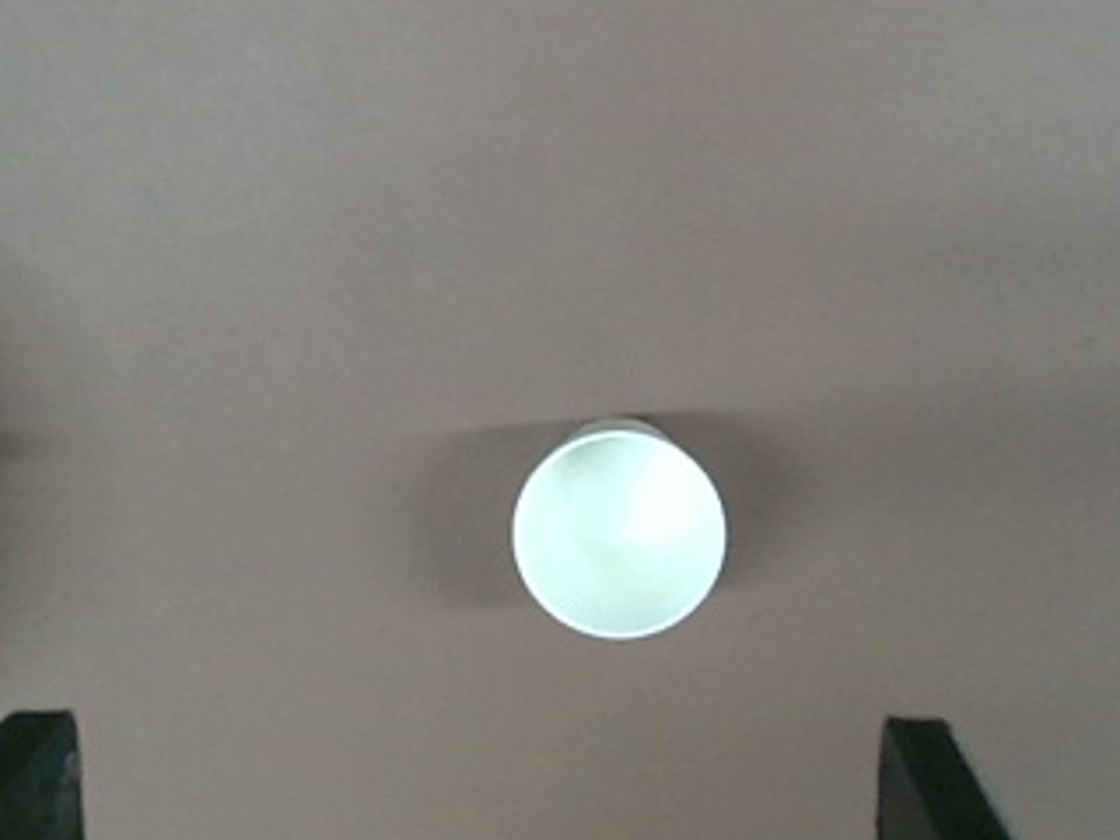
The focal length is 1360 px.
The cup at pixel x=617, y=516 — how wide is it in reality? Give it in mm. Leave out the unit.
80

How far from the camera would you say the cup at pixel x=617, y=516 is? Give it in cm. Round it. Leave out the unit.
53

